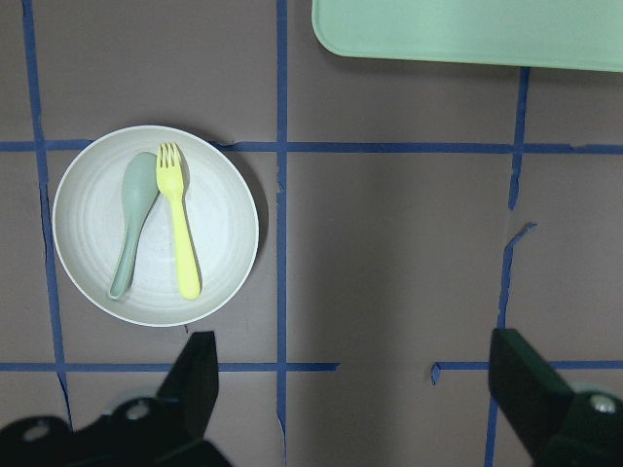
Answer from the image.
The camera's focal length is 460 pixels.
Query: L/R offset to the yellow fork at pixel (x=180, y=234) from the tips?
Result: left: 15.8 cm
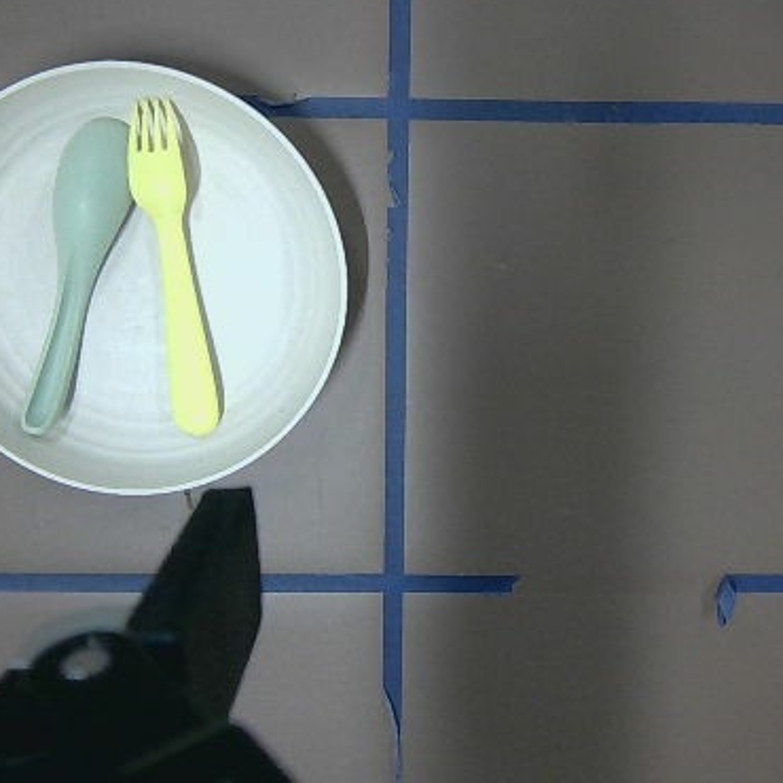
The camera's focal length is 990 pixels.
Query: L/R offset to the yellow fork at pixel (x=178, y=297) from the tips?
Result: left: 15.9 cm
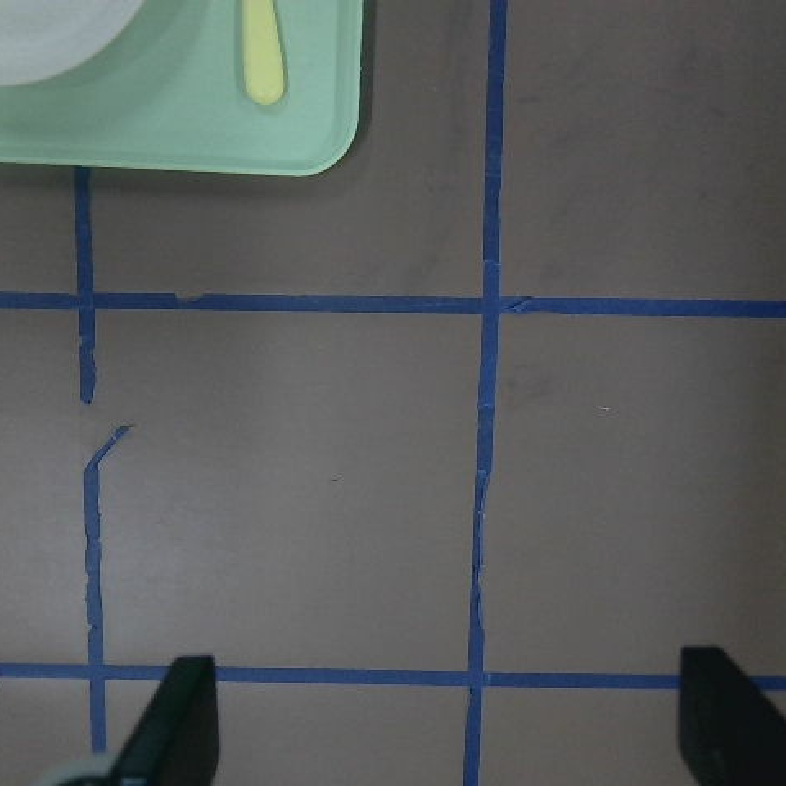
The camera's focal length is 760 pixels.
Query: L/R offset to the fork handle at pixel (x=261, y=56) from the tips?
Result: left: 8.7 cm
